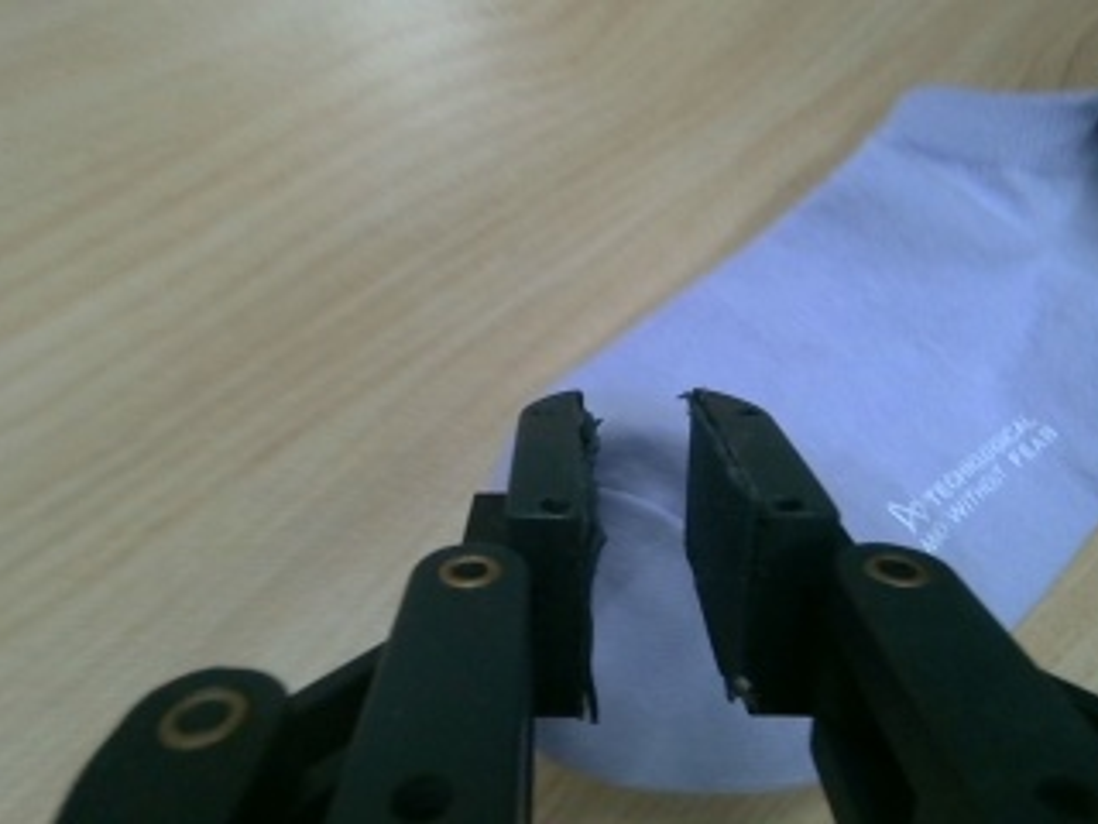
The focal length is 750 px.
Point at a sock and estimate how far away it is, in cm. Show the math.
Location: (986, 331)
Edge pixels: (735, 256), (1021, 616)
Size in the image = √((1021 - 735)² + (616 - 256)²) = 460 px
Real size ≈ 8.6 cm
Distance from the camera = focal length · real size / size in the image = 750 · 8.6 / 460 = 14.0 cm
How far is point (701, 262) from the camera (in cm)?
16.1
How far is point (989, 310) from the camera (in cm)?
15.3
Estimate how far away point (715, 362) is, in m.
0.14
